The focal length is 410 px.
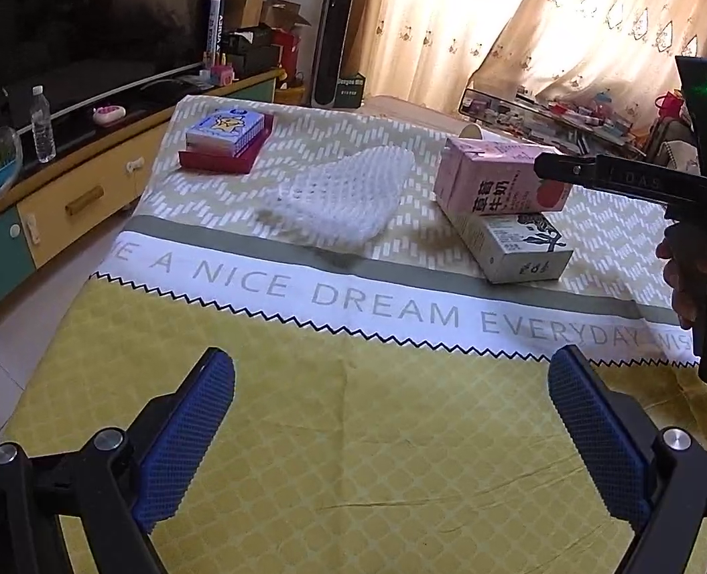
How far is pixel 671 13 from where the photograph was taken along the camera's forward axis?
163.2cm

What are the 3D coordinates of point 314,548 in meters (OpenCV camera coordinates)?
(-0.018, 0.109, 0.147)

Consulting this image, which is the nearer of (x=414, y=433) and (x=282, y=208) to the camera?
(x=414, y=433)

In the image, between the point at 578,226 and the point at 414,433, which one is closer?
the point at 414,433

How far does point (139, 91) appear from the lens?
1375mm

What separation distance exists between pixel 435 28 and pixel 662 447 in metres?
2.89

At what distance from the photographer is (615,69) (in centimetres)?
207.0

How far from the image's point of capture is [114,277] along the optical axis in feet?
0.77

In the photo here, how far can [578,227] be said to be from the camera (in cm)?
37.7

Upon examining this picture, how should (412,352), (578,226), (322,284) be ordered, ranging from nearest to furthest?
(412,352) < (322,284) < (578,226)

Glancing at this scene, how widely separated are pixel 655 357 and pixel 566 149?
2.36 meters

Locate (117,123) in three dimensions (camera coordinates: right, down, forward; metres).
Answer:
(-0.808, -0.520, 1.145)

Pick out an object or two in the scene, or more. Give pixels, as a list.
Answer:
- white foam net (337,197)

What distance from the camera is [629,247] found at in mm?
372

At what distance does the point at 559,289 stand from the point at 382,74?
2.73 meters

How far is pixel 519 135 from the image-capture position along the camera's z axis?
2.25 m

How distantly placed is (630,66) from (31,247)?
329.3 centimetres

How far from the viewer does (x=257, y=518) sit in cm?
15.2
